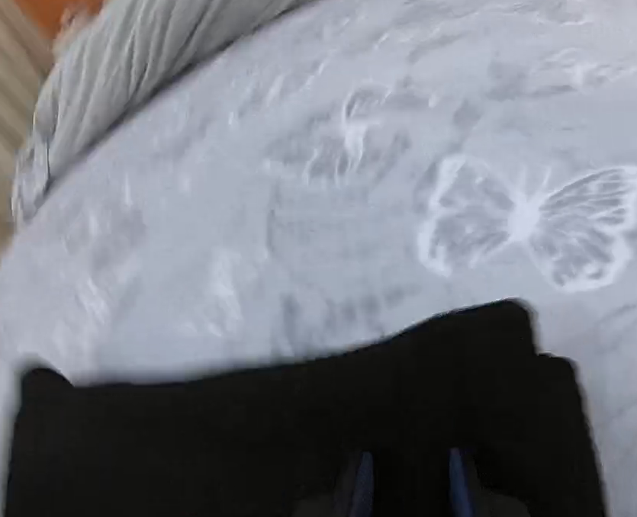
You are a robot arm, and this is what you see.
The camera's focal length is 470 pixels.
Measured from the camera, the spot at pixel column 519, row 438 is 12.3 cm away.
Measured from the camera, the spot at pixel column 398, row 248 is 24.3 cm away.
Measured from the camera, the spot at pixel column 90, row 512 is 19.7 cm away.
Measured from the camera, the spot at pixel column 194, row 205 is 42.1 cm away.
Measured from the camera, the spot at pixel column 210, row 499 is 17.0 cm away.
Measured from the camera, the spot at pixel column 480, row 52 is 36.2 cm away.
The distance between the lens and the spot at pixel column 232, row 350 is 25.9 cm.
